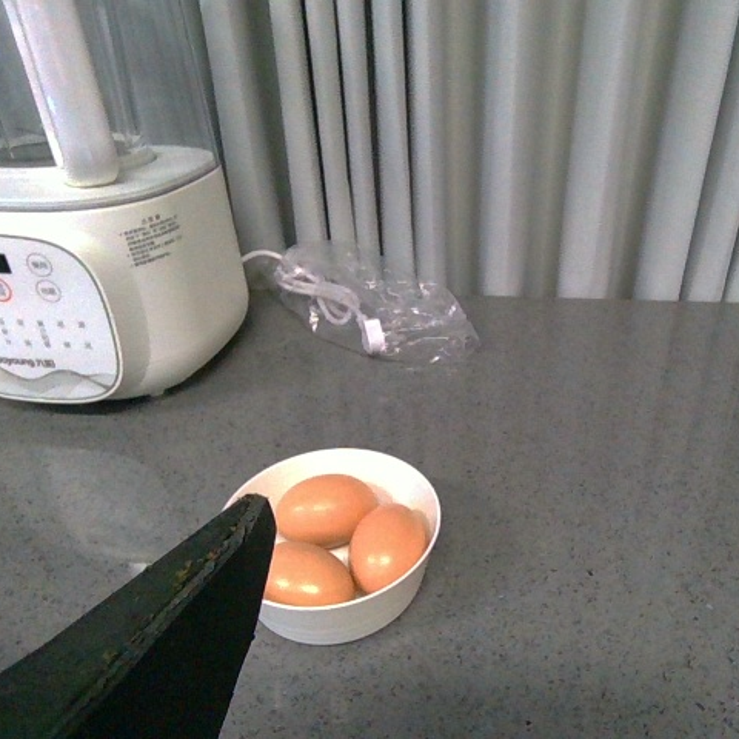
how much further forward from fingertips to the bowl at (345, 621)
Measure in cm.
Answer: 12.1
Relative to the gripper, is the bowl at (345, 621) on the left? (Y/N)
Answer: Y.
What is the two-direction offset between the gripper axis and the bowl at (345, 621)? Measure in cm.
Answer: 6.4 left, 18.1 down
